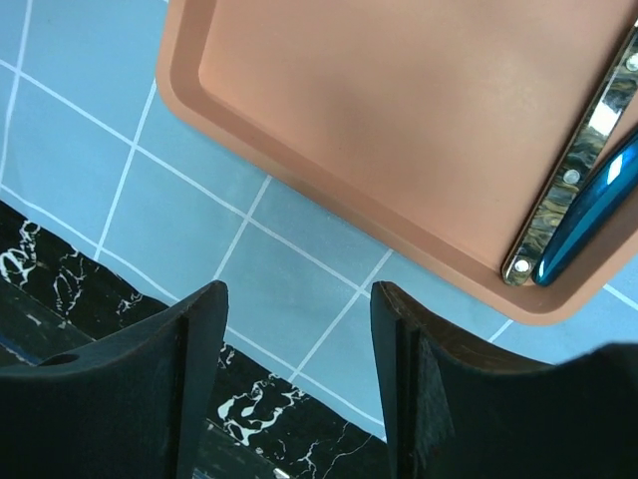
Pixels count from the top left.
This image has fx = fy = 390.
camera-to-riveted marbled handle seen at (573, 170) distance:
0.167 metres
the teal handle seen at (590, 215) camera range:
0.174 metres
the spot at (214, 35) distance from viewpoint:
0.195 metres
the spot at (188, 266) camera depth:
0.261 metres
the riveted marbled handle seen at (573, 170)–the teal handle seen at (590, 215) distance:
0.024 metres
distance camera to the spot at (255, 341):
0.274 metres
